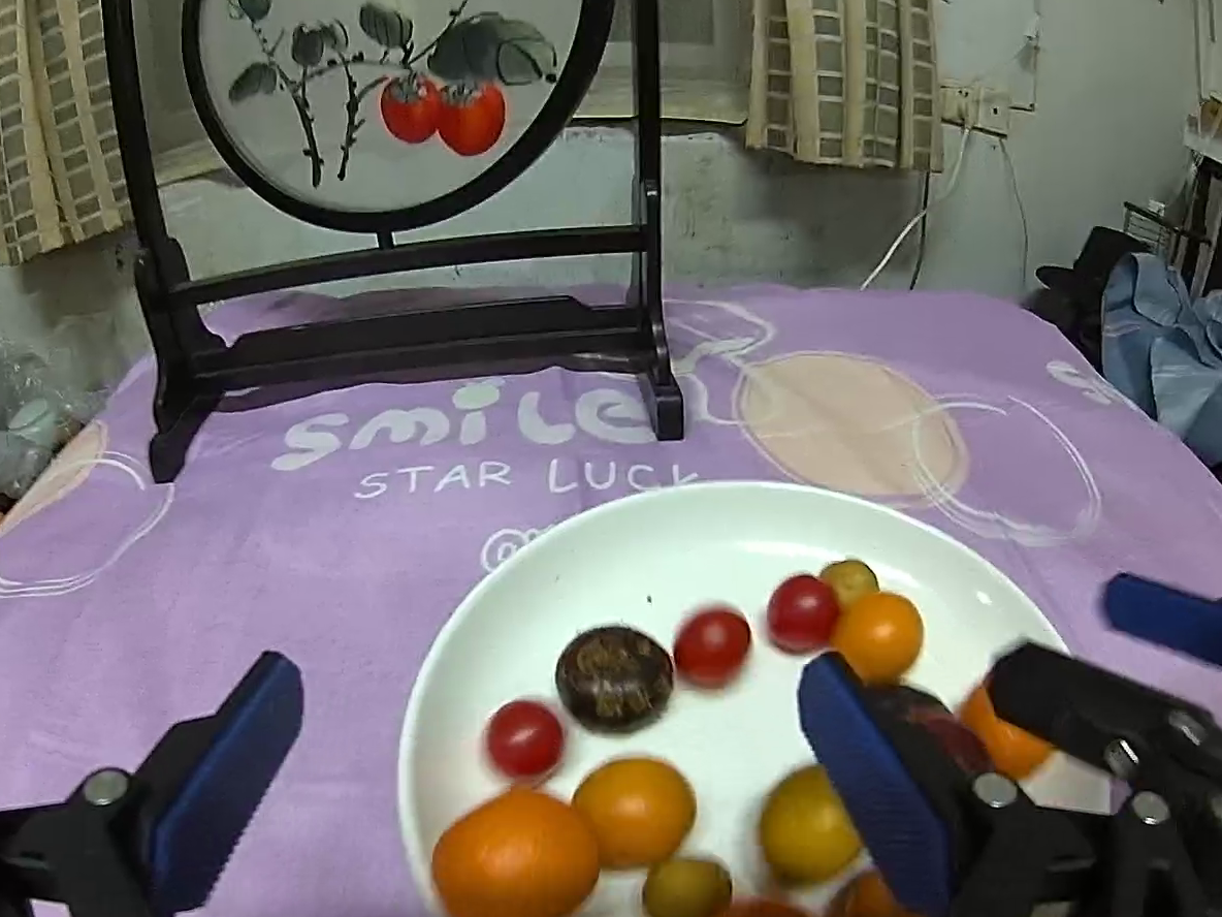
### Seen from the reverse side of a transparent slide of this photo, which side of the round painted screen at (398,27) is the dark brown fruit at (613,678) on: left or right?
left

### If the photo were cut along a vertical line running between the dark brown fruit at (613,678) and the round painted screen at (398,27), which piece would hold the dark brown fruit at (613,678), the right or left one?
right

